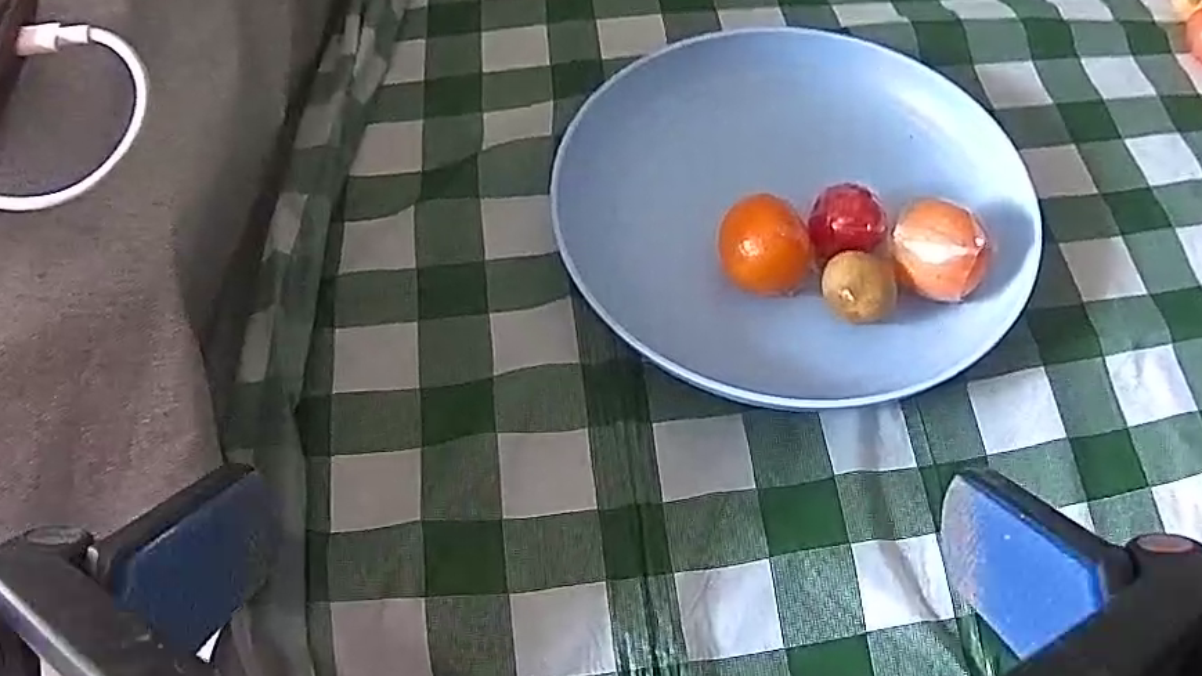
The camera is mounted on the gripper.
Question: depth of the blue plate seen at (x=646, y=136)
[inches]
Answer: 17.4

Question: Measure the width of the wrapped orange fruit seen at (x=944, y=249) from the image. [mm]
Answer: 36

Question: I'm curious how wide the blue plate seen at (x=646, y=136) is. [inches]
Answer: 7.8

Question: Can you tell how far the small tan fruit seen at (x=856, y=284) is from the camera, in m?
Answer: 0.377

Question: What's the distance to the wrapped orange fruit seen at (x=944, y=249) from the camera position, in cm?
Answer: 37.3

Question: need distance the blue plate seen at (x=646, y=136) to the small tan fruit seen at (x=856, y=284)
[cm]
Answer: 11.7

